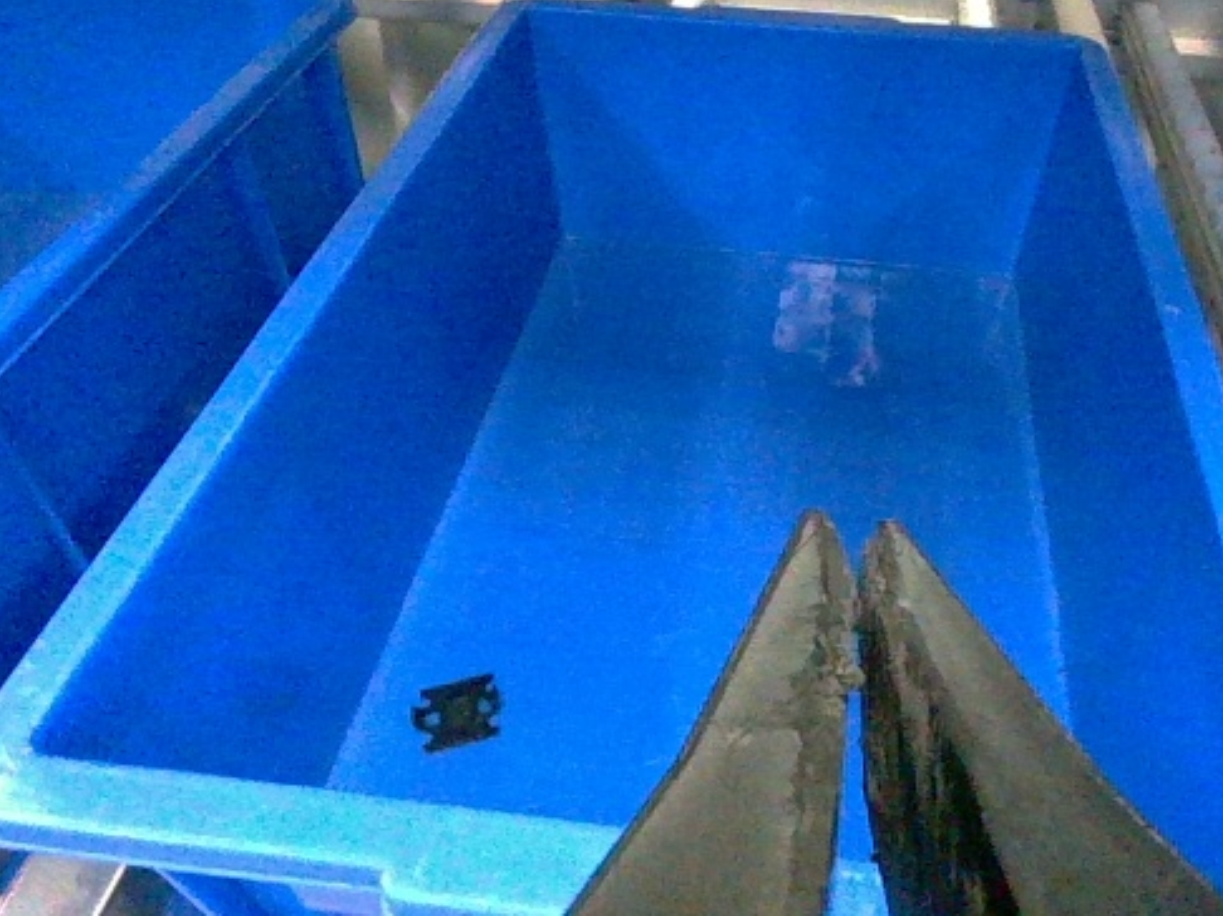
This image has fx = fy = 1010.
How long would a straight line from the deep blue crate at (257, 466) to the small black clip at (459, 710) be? Roughly 14.8 centimetres.
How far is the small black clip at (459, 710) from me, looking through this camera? Approximately 42.8 centimetres.
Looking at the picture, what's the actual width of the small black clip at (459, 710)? 3.8 centimetres or so.
